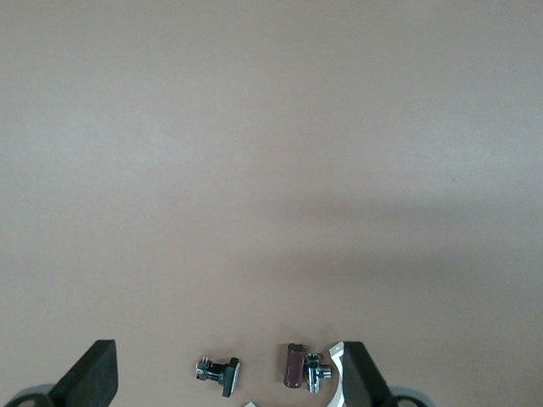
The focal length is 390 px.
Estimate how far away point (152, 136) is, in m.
0.569
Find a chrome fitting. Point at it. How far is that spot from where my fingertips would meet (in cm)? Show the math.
Where the fingertips would meet: at (229, 363), depth ~ 16.4 cm
Chrome fitting: at (313, 372), depth ~ 59.4 cm
Forward = object depth - fingertip depth = 59.4 - 16.4 = 43.0 cm
Right of the fingertips ~ 10.3 cm
Down from the fingertips ~ 17.8 cm
Straight-line distance = sqrt(forward**2 + right**2 + down**2) = sqrt(43.0**2 + 10.3**2 + 17.8**2) = 47.7 cm
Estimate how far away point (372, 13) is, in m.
0.557
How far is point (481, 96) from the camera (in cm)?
57.2
